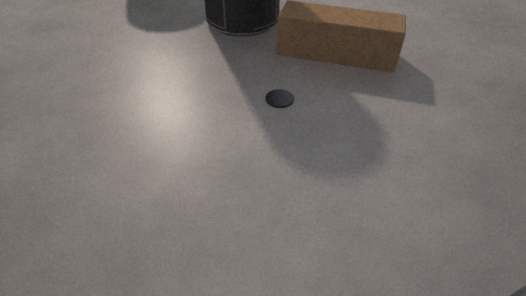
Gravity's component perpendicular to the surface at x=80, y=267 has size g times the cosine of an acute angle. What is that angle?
About 0°.

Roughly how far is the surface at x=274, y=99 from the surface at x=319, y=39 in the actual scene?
About 6.6 centimetres.

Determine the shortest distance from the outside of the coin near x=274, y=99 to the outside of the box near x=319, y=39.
About 4.7 centimetres.

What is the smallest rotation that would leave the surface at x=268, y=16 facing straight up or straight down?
About 90°.

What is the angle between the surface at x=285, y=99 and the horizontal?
About 0°.

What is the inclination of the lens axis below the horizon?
About 44°.

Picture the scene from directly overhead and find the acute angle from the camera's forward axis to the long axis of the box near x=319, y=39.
About 75°.

